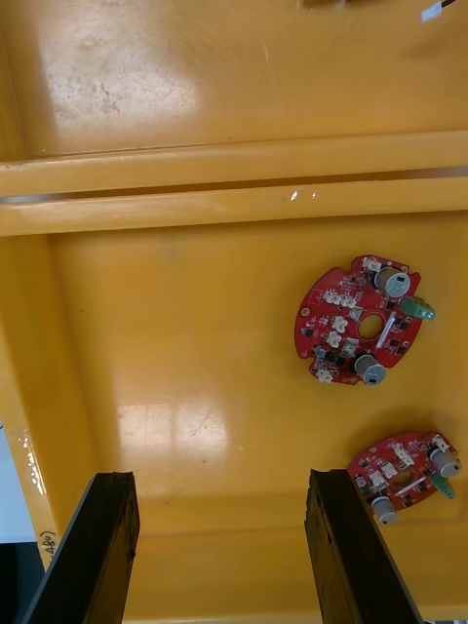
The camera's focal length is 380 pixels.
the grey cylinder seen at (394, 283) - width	2.0 centimeters
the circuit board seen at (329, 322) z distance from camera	25.0 centimeters
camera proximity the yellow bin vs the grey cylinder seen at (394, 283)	the yellow bin
